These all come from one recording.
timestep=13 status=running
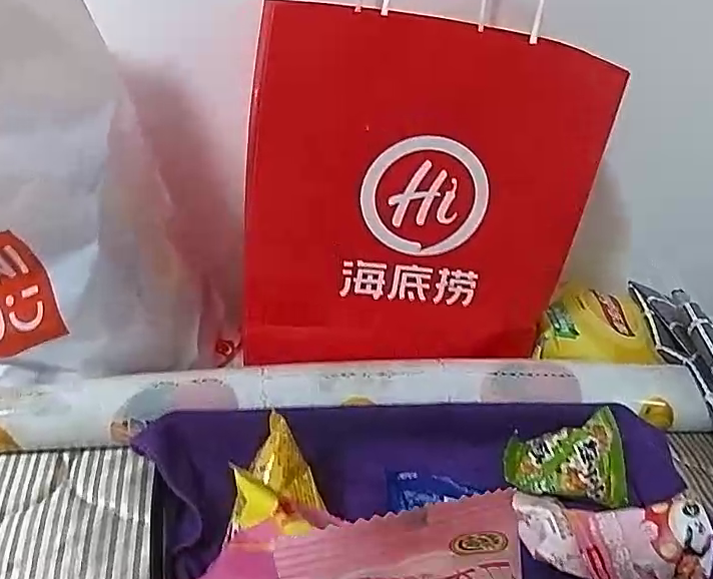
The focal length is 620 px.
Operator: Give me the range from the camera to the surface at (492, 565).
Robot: 10.7 cm.
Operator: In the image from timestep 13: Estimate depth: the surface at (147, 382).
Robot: 36.9 cm.
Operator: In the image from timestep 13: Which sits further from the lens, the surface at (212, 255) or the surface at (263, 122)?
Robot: The surface at (212, 255).
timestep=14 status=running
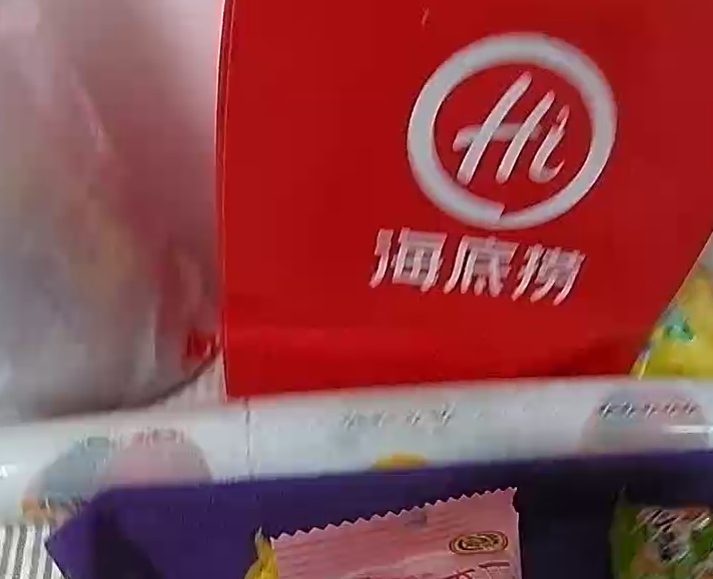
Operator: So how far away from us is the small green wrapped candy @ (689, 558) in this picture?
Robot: 21.1 cm.
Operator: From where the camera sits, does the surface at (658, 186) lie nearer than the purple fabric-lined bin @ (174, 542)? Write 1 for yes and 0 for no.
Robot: 0
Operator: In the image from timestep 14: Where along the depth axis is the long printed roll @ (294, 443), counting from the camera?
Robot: 23.7 cm.
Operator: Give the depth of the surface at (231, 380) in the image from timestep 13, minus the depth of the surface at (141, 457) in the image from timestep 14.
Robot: 15.6 cm.
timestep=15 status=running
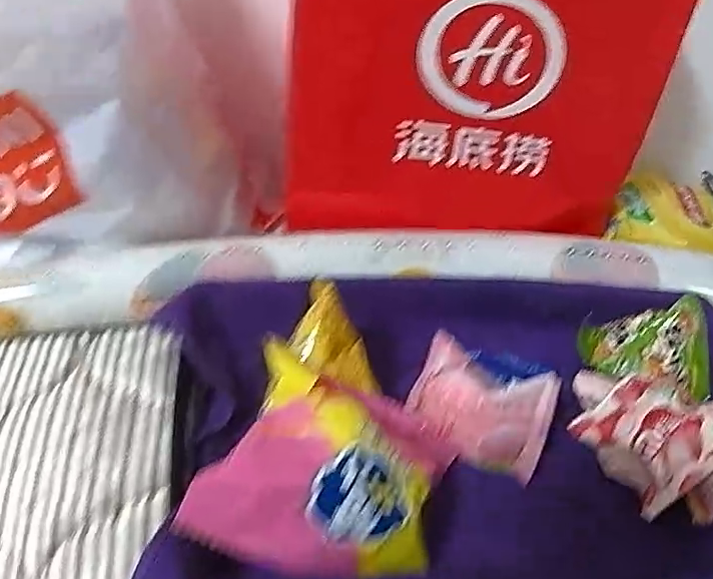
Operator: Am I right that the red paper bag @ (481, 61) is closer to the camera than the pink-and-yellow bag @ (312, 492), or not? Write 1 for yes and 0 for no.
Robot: 0
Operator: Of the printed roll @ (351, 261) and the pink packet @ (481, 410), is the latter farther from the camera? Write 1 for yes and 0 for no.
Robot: 0
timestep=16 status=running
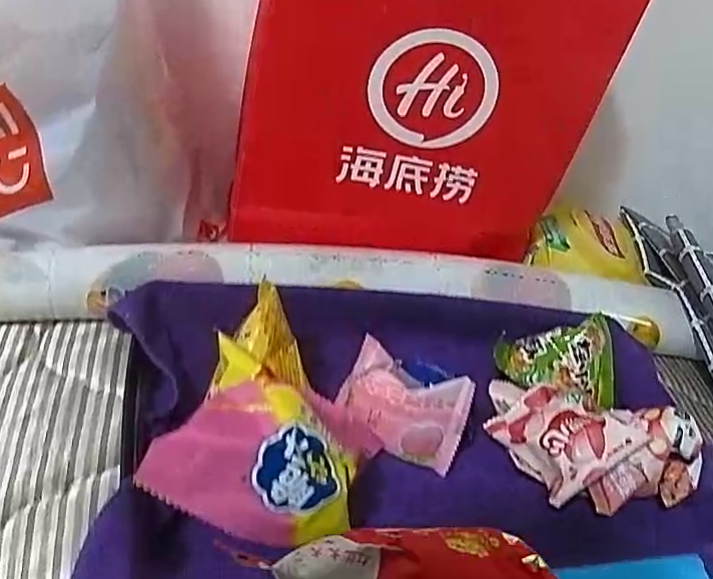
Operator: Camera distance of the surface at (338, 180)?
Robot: 42.0 cm.
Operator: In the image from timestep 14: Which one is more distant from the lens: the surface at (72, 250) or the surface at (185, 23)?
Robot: The surface at (185, 23).
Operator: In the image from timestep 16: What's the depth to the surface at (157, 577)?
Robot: 20.8 cm.
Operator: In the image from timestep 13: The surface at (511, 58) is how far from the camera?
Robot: 36.2 cm.
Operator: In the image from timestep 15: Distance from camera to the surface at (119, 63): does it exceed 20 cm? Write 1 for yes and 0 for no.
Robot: 1
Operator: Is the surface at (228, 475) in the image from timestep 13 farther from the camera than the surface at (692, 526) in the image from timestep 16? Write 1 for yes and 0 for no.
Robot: 1
